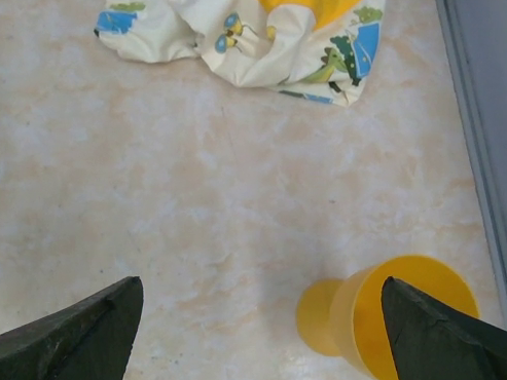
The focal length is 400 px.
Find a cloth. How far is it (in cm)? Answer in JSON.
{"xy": [294, 37], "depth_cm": 36.7}
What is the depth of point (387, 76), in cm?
46.5
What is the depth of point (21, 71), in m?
0.402
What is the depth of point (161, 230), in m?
0.390
